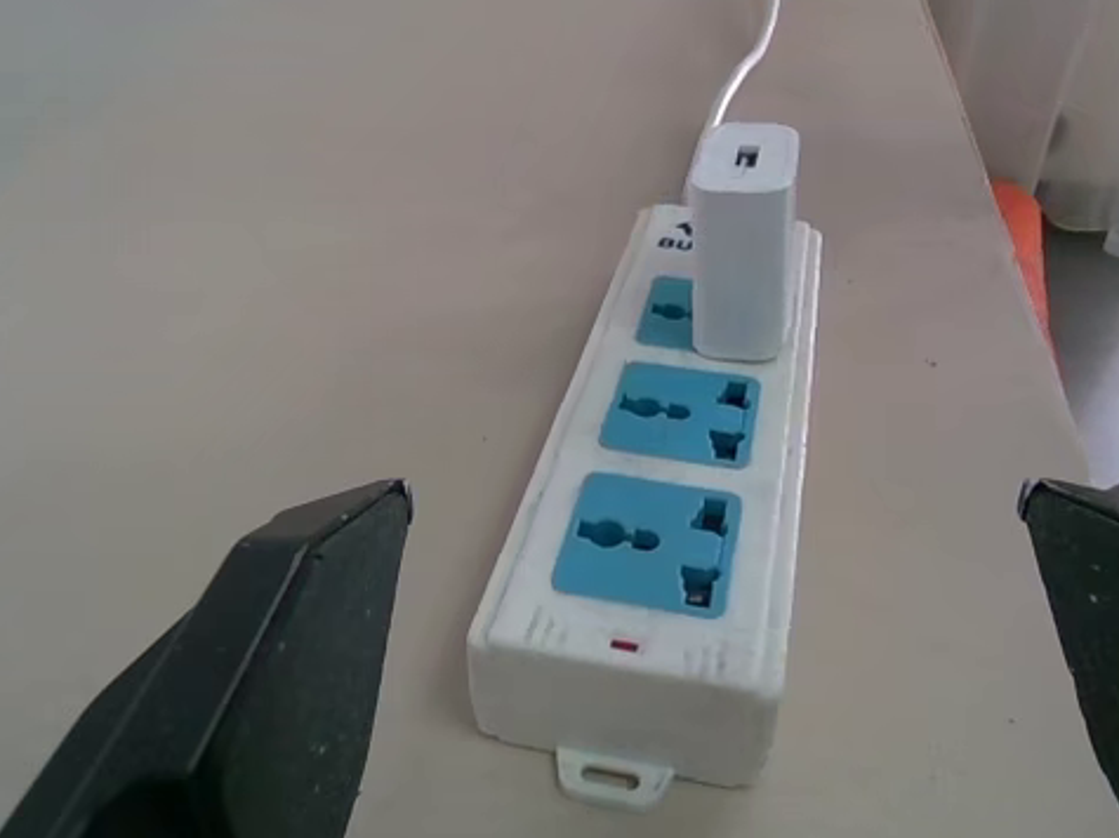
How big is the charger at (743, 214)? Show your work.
True size ≈ 5.8 cm
Edges: (743, 123), (743, 361)
Apparent size = 361 - 123 = 238 px
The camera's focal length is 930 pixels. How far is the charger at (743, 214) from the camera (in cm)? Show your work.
Depth = focal length * true size / apparent size = 930 * 5.8 / 238 = 22.7 cm
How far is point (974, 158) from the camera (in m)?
0.394
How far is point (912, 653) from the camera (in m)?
0.200
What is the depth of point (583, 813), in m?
0.171
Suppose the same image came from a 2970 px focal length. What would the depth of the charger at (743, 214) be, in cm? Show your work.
Depth = focal length * true size / apparent size = 2970 * 5.8 / 238 = 72.4 cm
